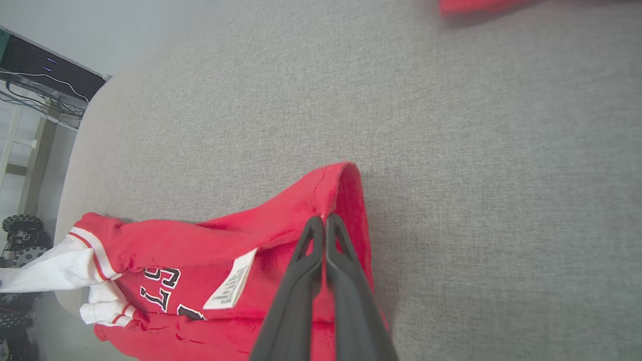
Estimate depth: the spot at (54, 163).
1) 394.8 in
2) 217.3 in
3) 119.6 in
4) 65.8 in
4)
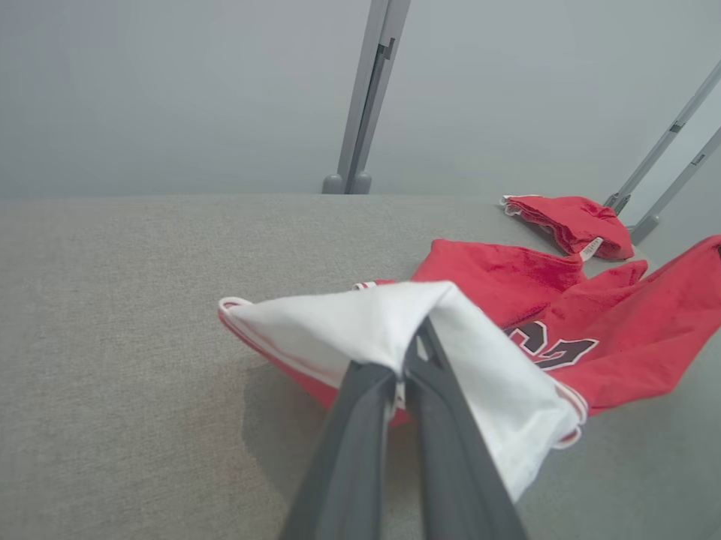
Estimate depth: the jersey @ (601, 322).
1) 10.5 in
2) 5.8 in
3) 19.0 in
1)
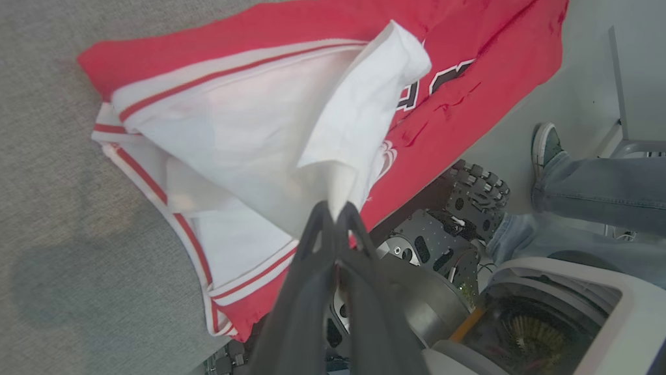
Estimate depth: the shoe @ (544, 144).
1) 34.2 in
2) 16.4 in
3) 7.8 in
1)
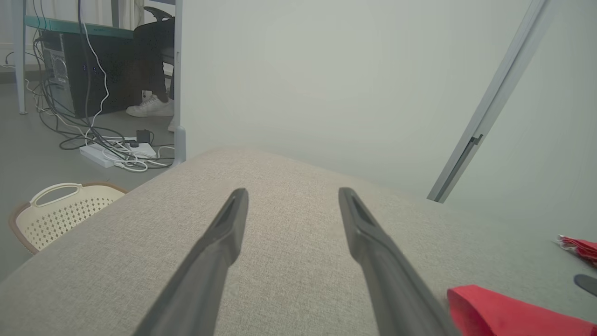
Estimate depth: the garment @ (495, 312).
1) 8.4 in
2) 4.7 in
1)
